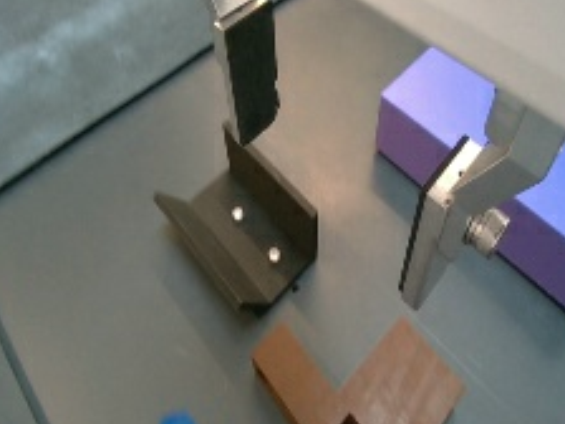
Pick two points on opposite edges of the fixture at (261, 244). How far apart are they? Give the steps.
True size: about 11.9 cm
Endpoints: (208, 187), (295, 281)
Size in pixels = sqrt((295 - 208)^2 + (281 - 187)^2) = 128 px
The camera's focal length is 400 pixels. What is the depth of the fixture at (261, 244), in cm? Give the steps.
Depth = focal length * true size / size in pixels = 400 * 11.9 / 128 = 37.2 cm
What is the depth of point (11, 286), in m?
0.347
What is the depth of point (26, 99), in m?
0.398
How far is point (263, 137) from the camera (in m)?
0.427
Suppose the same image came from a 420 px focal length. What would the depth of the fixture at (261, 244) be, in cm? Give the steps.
Depth = focal length * true size / size in pixels = 420 * 11.9 / 128 = 39.0 cm
